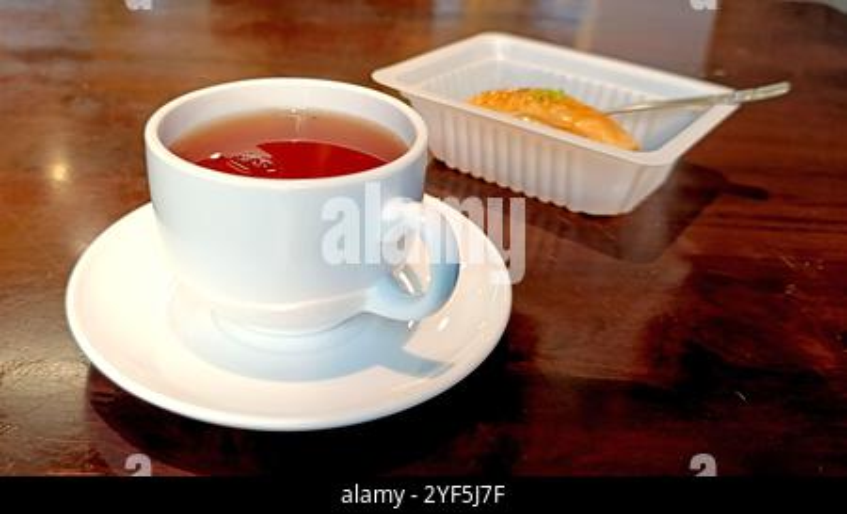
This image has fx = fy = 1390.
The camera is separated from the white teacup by 0.43 m.
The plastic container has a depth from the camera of 0.57 m.
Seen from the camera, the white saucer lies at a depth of 0.44 m.
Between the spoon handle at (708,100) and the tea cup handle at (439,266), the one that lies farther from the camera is the spoon handle.
